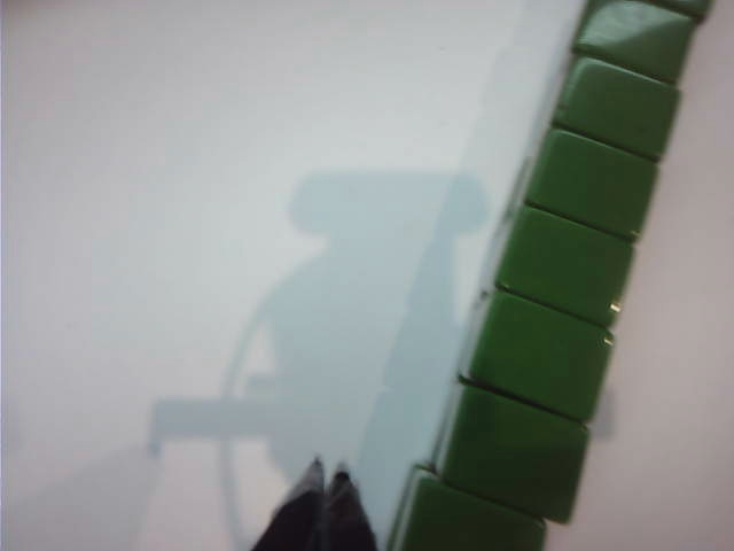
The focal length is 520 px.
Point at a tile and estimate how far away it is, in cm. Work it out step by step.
Position in the image: (568, 264)
Opposite edges: (508, 244), (622, 287)
Apparent size = sqrt((622 - 508)**2 + (287 - 244)**2) = 122 px
Real size ~ 4.2 cm
Depth = focal length * real size / apparent size = 520 * 4.2 / 122 = 17.9 cm
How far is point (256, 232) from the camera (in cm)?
23.6
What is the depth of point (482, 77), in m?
0.253
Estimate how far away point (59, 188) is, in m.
0.239
